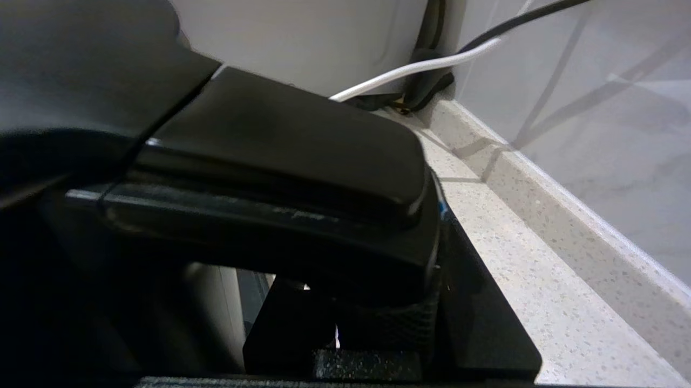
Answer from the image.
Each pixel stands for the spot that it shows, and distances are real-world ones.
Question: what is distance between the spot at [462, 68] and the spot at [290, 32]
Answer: around 211 millimetres

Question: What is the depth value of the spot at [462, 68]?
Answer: around 422 millimetres

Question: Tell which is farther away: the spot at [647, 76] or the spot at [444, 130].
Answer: the spot at [444, 130]

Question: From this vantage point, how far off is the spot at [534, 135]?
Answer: around 347 millimetres

